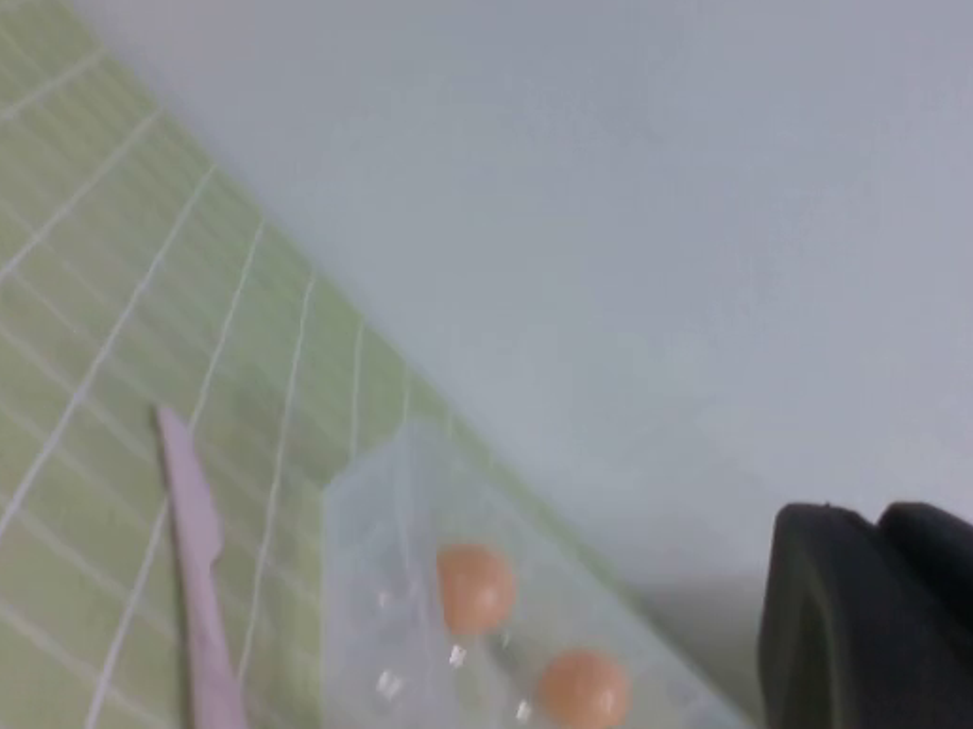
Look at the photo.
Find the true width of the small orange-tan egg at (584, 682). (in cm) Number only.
4.1

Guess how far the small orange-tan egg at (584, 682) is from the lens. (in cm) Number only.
55.5

